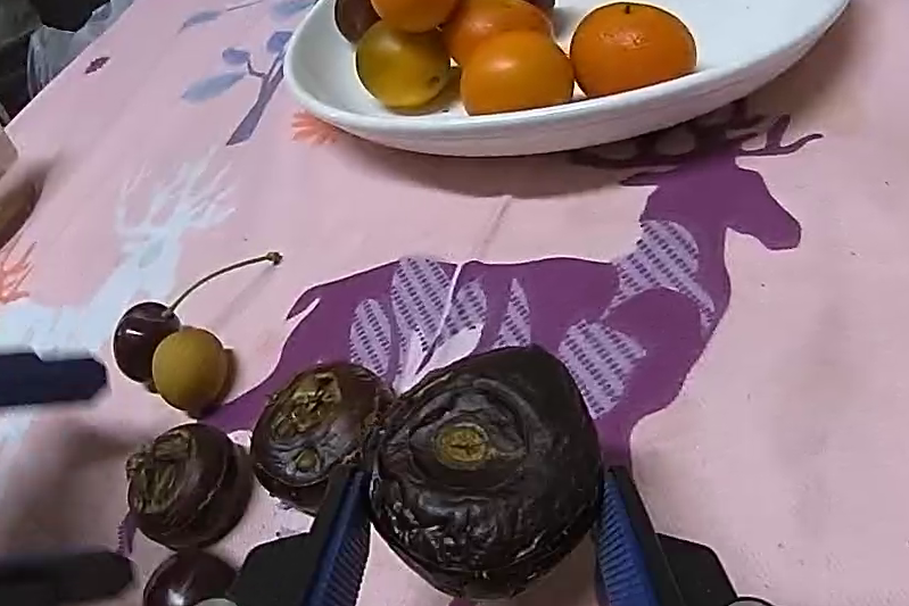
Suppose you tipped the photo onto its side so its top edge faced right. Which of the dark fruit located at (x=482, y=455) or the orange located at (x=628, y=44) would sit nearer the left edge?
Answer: The dark fruit
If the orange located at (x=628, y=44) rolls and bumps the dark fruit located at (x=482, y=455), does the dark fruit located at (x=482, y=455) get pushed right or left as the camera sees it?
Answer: Left
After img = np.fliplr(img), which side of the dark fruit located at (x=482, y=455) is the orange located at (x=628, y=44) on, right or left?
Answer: Left
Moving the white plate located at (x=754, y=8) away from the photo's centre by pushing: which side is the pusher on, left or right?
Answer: Left
